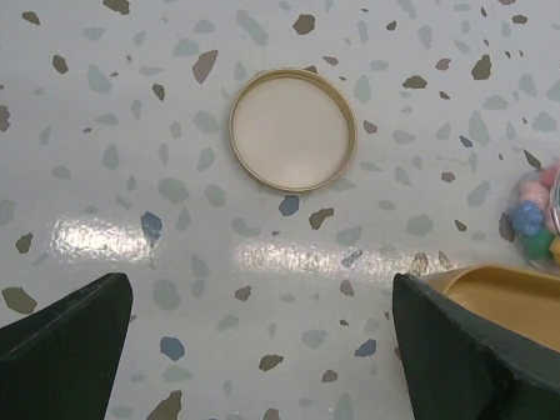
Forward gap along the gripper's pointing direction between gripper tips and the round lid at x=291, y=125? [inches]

7.1

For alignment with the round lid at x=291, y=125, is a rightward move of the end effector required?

yes

